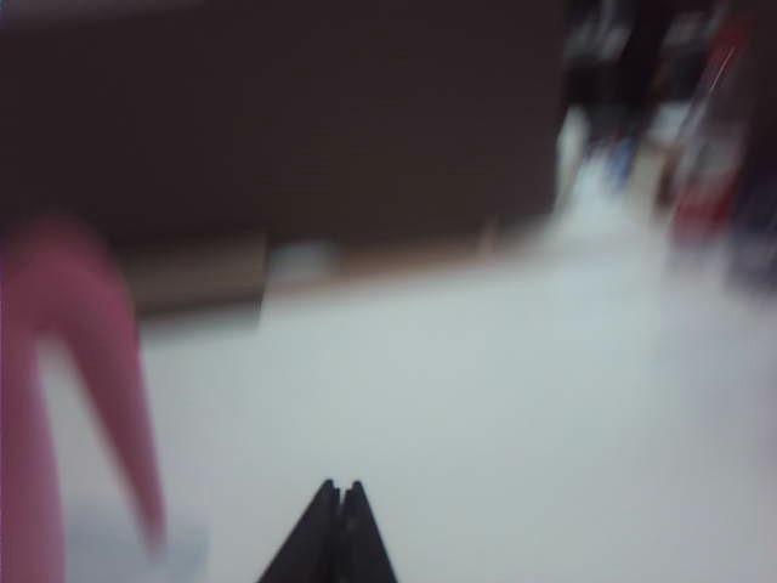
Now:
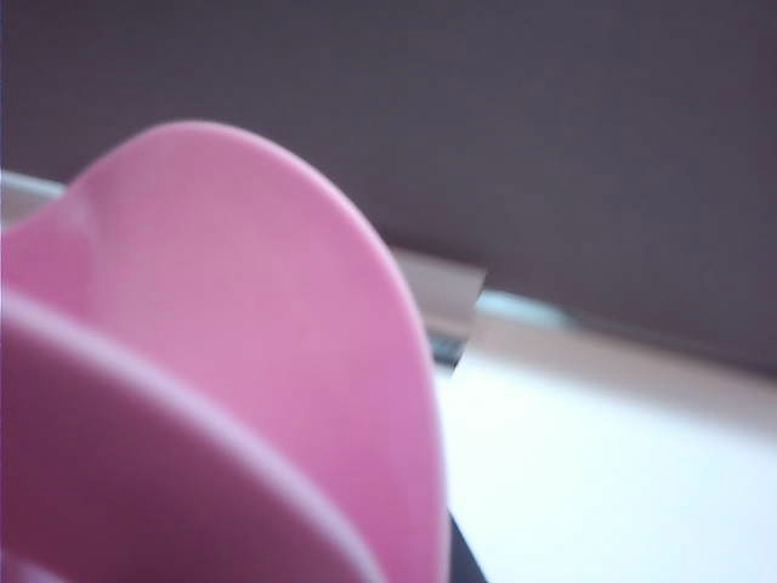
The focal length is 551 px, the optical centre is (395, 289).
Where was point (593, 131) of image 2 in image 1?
[287, 132]
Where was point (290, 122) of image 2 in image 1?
[78, 188]
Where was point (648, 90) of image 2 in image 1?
[307, 97]
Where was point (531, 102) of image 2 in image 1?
[241, 125]
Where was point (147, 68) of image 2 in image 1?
out of view
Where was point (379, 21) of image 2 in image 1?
[115, 101]
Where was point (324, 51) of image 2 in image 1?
[84, 132]
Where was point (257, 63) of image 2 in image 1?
[37, 154]
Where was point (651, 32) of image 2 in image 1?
[292, 63]
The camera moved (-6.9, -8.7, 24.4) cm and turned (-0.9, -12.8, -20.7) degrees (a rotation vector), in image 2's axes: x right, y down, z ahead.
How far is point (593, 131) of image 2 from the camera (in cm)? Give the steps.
In image 1: (287, 132)
Lens distortion: small
Corrected for the turn = (287, 132) rotated by (0.9, 12.8, 20.7) degrees = (472, 118)
Shift in x = 472 − 593 = -121 px
Pixels from centre = 472 − 395 = 77 px
Depth = (focal length × move right − pixels from centre × move ahead) / shift = (551 × (-6.9) − 77 × 24.4) / (-121) = (-3801.9 − 1878.8) / (-121) = -5680.7 / (-121) = 46.9 cm
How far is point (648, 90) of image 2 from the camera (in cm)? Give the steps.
In image 1: (307, 97)
Lens distortion: small
Corrected for the turn = (307, 97) rotated by (0.9, 12.8, 20.7) degrees = (504, 90)
Shift in x = 504 − 648 = -144 px
Pixels from centre = 504 − 395 = 109 px
Depth = (focal length × move right − pixels from centre × move ahead) / shift = (551 × (-6.9) − 109 × 24.4) / (-144) = (-3801.9 − 2659.6) / (-144) = -6461.5 / (-144) = 44.9 cm
